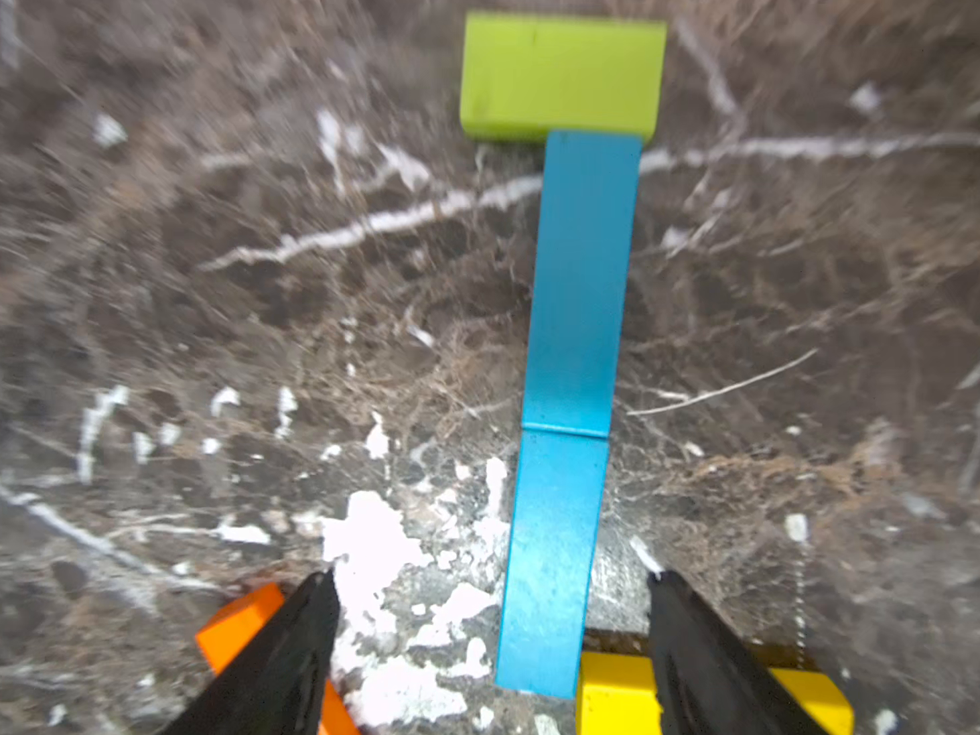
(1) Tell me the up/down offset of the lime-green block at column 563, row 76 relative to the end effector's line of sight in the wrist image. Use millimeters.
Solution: 94 up
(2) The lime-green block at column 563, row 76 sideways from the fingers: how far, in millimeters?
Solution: 21 right
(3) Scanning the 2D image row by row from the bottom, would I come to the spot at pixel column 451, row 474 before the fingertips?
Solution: no
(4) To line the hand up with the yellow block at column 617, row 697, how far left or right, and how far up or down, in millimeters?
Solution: 44 right, 87 down
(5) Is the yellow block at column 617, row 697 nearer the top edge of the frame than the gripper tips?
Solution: no
